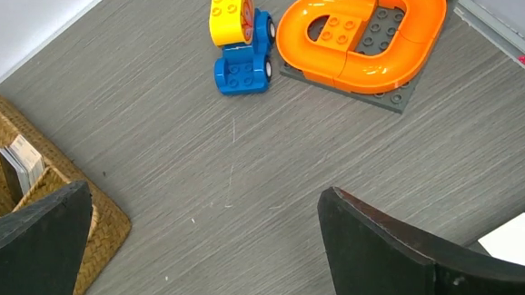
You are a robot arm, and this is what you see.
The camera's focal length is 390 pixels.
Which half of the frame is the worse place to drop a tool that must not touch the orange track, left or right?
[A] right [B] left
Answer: A
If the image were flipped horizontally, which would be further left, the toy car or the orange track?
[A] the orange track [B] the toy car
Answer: A
